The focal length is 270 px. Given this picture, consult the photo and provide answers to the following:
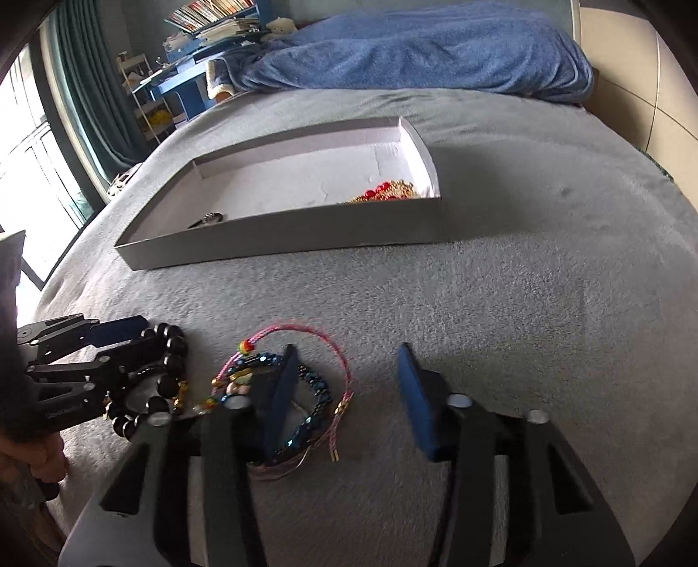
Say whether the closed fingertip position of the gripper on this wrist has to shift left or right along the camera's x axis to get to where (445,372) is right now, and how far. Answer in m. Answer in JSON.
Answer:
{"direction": "right", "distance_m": 0.048}

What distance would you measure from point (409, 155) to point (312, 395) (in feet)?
0.80

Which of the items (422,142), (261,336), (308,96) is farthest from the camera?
(308,96)

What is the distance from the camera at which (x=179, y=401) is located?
0.418ft

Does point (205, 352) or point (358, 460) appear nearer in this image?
point (358, 460)

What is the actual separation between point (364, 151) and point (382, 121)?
48mm

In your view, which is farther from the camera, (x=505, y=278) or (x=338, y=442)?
(x=505, y=278)

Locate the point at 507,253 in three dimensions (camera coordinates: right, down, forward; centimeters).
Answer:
(11.3, -2.3, 16.3)

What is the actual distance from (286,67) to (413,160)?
849 millimetres

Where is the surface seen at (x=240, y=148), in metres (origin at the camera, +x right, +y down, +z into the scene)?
(-0.139, -0.183, 0.303)

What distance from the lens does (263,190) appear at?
265mm

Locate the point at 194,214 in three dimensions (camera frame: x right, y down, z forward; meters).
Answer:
(-0.173, -0.082, 0.265)

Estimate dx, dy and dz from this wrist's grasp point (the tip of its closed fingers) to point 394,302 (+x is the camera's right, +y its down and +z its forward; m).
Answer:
(0.027, -0.027, 0.025)

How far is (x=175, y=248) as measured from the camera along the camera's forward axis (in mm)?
189

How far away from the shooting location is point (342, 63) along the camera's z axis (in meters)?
0.67

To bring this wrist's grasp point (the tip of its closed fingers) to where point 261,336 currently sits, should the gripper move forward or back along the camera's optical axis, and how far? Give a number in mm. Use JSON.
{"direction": "forward", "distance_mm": 19}

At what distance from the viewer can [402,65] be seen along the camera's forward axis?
614 millimetres

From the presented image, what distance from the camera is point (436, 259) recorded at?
6.68 inches

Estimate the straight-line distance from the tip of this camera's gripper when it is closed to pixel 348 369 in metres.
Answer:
0.007

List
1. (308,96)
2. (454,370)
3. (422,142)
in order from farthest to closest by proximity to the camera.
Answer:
(308,96) → (422,142) → (454,370)

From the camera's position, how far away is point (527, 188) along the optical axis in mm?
210

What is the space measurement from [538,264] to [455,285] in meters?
0.07

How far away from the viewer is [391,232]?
0.17 meters

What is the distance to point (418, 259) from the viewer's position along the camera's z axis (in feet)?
0.56

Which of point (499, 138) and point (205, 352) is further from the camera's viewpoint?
point (499, 138)

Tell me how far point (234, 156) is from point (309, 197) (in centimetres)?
16.6

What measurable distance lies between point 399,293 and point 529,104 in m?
0.74
